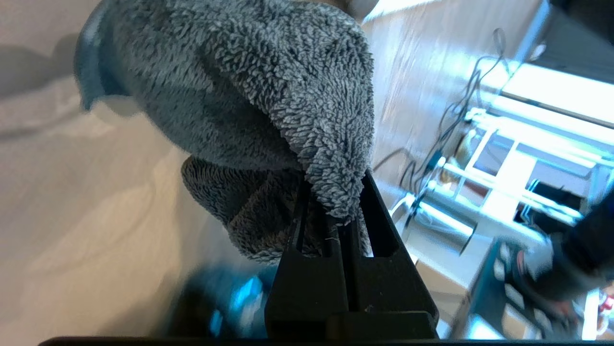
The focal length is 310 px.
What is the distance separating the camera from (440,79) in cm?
100.4

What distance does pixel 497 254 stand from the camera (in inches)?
18.91

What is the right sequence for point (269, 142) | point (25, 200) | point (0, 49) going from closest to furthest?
point (269, 142) < point (0, 49) < point (25, 200)

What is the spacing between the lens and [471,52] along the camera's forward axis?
1141 millimetres

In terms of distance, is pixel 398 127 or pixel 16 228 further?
pixel 398 127

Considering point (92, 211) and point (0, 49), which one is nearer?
point (0, 49)

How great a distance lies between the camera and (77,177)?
0.28m

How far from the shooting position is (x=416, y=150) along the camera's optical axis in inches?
45.71

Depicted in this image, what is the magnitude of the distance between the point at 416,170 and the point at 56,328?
1192 millimetres

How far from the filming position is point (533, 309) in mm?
426

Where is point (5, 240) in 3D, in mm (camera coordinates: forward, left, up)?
(256, 250, -52)

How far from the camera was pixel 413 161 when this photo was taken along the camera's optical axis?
3.881ft

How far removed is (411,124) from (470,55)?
43.5 cm

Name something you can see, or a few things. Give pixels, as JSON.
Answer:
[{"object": "cloth", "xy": [250, 96]}]

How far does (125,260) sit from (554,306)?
1.846ft

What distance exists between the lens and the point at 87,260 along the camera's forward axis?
0.32 metres

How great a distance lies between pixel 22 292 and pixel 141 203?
0.12 meters

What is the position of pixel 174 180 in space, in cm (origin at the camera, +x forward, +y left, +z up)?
(37.0, 15.9, -0.3)
